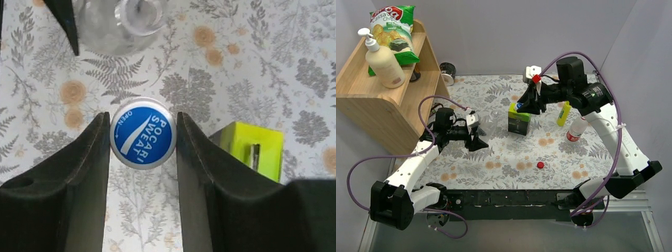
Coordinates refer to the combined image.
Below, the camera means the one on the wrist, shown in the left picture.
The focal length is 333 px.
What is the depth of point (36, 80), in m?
0.519
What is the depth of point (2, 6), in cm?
55.7
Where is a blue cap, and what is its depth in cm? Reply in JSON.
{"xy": [142, 134], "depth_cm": 13.5}
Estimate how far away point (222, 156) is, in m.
0.094
